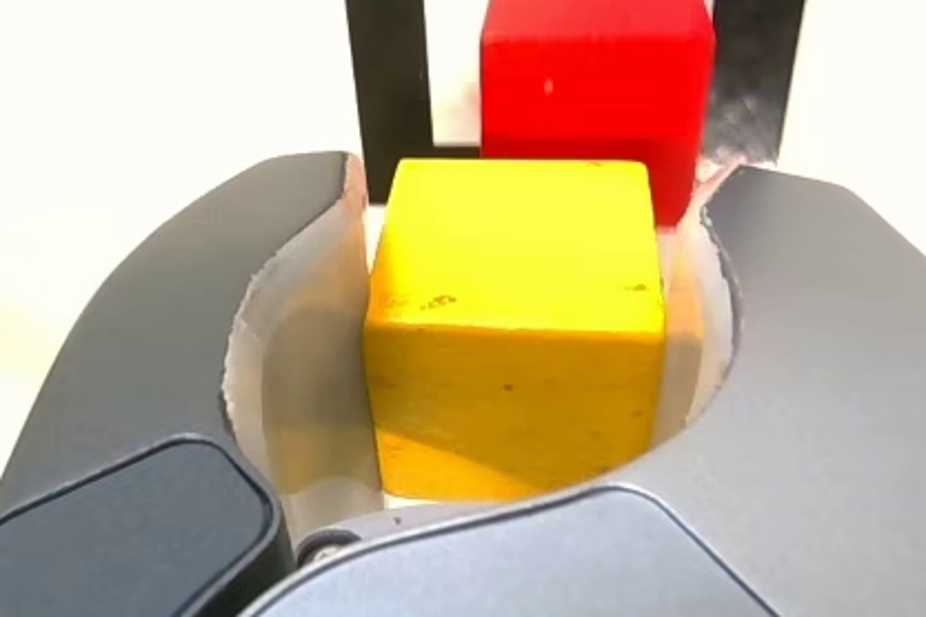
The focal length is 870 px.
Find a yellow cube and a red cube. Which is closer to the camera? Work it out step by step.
Yellow cube: pixel (511, 322), depth ≈ 11.2 cm
Red cube: pixel (598, 76), depth ≈ 15.2 cm
Depths: 11.2 < 15.2
Closer: yellow cube
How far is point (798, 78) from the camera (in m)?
0.19
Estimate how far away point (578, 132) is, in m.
0.16
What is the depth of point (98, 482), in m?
0.07
